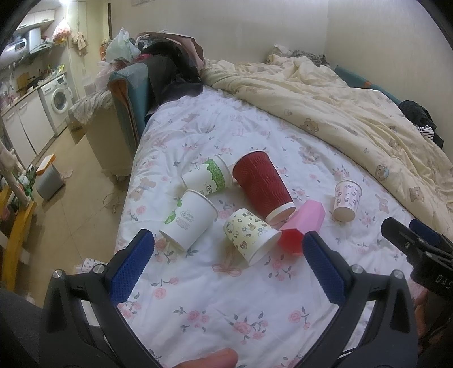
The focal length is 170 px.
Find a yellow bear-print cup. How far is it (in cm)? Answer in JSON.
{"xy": [252, 237], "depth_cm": 22.8}
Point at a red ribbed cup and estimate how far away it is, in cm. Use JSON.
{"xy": [255, 173], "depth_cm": 31.1}
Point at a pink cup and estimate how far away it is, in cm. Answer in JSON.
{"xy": [307, 219], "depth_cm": 25.7}
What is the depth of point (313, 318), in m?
0.18
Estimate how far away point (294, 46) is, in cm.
118.4
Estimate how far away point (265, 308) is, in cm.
20.2
